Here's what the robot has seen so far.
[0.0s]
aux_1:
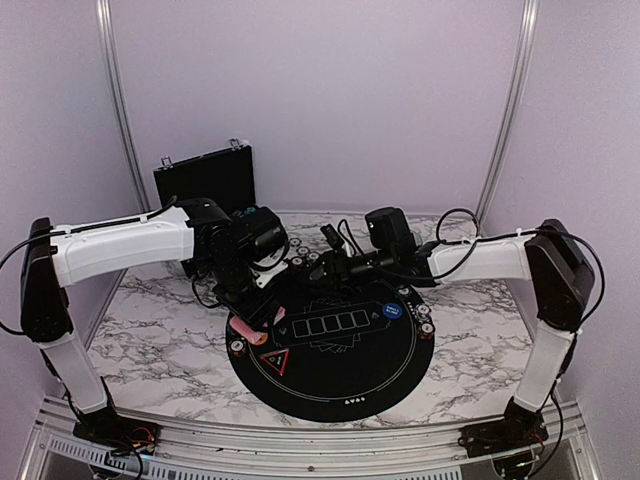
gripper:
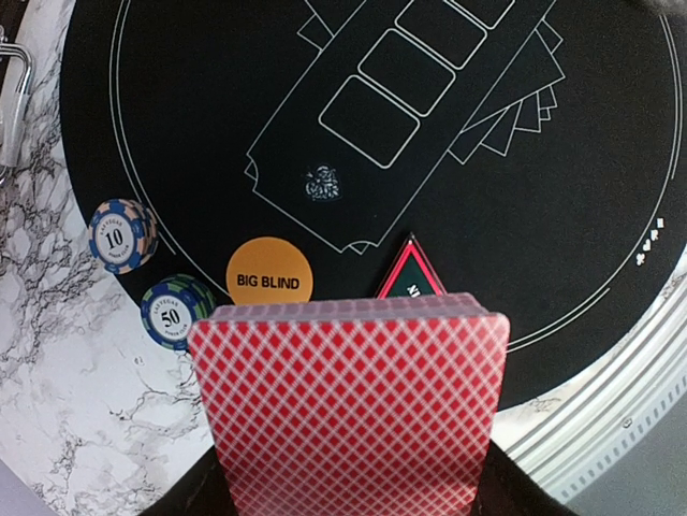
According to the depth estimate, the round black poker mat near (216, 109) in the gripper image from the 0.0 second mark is 17.7 centimeters from the camera.
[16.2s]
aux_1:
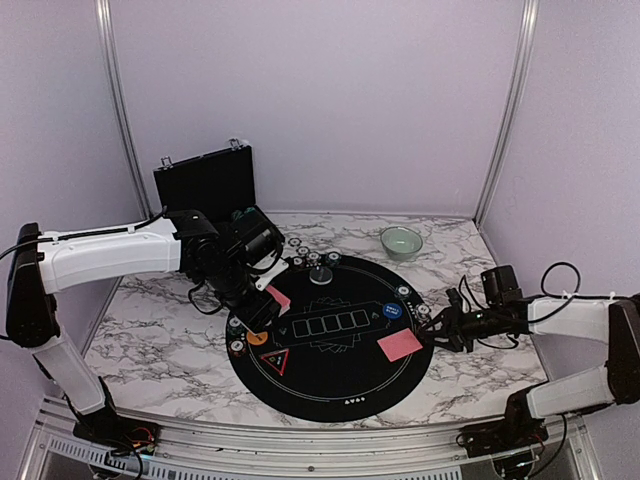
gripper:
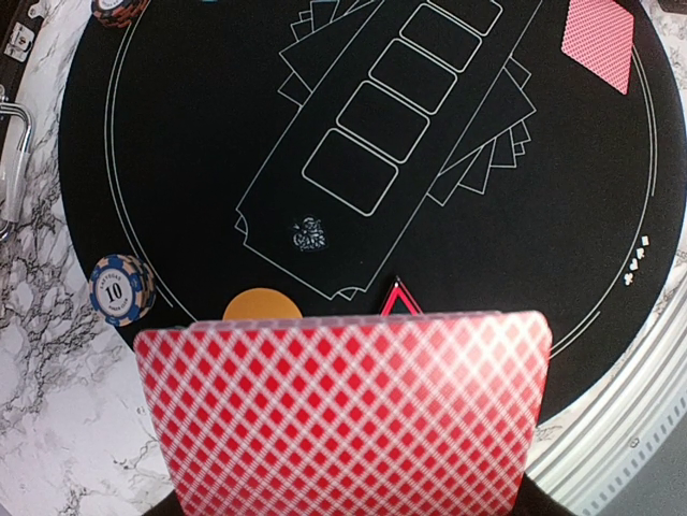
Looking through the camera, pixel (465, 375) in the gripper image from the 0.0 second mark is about 6.7 centimeters away.
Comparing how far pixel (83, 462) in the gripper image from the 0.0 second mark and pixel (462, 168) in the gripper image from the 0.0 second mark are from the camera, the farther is pixel (83, 462) in the gripper image from the 0.0 second mark.
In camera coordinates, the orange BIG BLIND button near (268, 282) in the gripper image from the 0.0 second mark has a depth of 19.6 centimeters.
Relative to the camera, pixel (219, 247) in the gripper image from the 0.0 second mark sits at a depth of 19.5 centimeters.
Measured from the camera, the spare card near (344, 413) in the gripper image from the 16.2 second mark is 4.9 centimeters away.
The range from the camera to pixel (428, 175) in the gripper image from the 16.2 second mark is 19.8 centimeters.
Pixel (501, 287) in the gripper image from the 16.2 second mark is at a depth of 20.6 centimeters.
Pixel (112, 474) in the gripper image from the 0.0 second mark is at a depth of 24.0 centimeters.
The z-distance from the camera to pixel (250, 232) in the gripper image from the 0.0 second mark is 19.3 centimeters.
